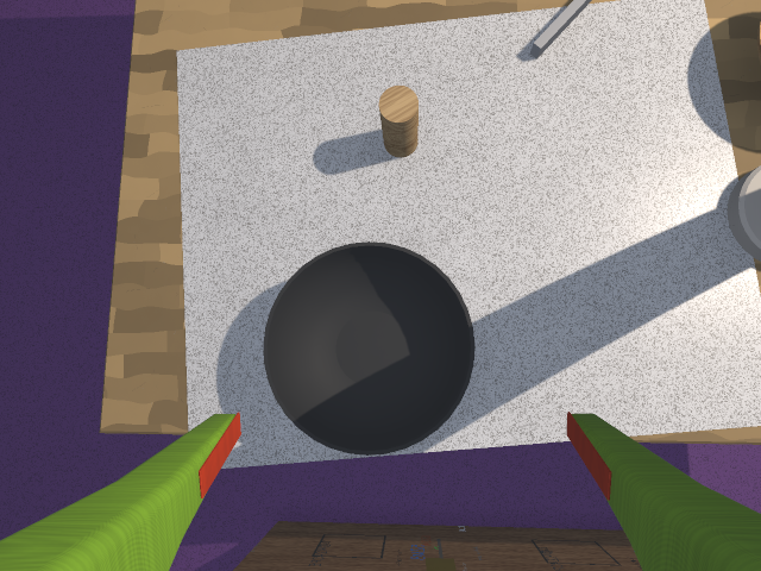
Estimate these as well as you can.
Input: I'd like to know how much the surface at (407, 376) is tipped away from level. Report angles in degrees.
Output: About 10 degrees
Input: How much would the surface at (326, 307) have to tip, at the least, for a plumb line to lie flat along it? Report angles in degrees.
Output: About 51 degrees
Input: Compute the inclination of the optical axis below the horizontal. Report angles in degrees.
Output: About 81 degrees
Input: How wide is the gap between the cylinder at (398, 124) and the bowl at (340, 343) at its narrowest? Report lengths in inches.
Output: About 3.6 inches
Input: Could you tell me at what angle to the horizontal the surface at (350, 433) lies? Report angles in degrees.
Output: About 62 degrees
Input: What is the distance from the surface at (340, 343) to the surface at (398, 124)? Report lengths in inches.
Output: About 7.3 inches
